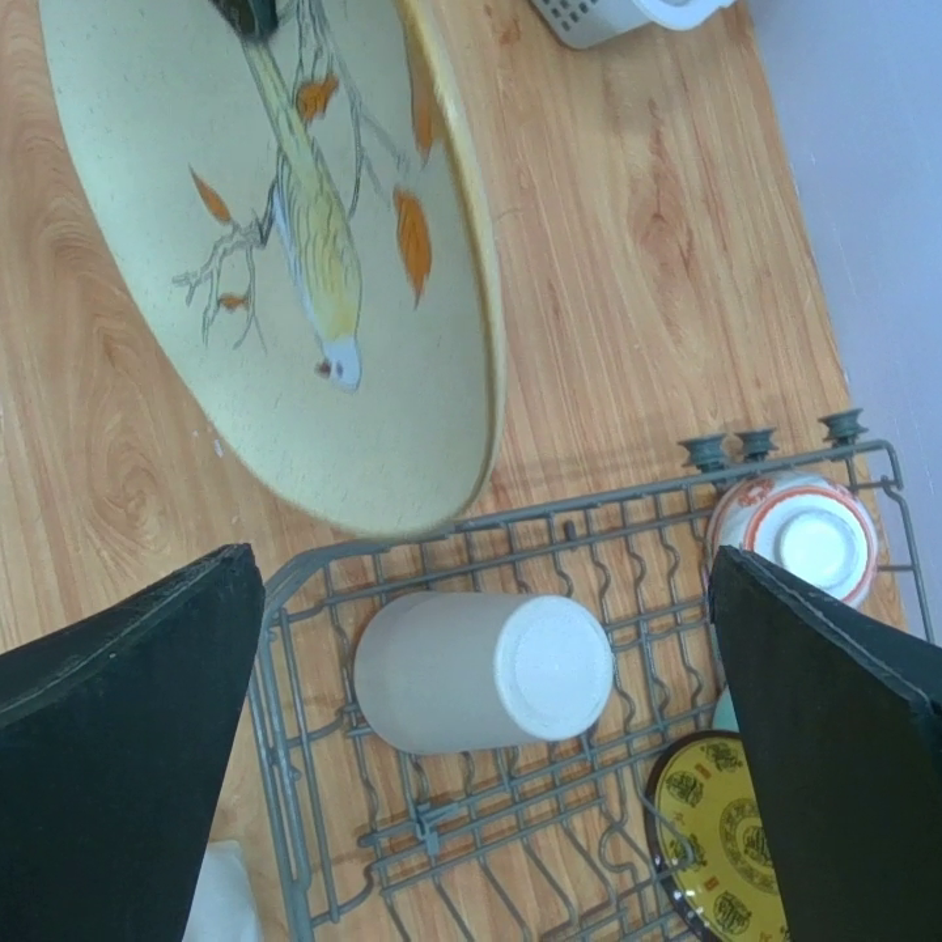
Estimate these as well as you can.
(1) Right or left: which direction should I push the yellow-patterned plate at pixel (708, 852) to widen its gap from the photo's centre line?
A. right
B. left
Solution: A. right
(2) If you stood in front of the camera facing into its lens, which hand would be on the side of the cream plate at pixel (272, 155): right or left?
A. right
B. left
Solution: A. right
(3) Would the centre of the photo get closer to the cream plate at pixel (272, 155) if the cream plate at pixel (272, 155) were nudged slightly rightward?
A. no
B. yes
Solution: B. yes
(4) If I add a logo on one half, which half makes it overlap the part of the yellow-patterned plate at pixel (708, 852), left or right?
A. right
B. left
Solution: A. right
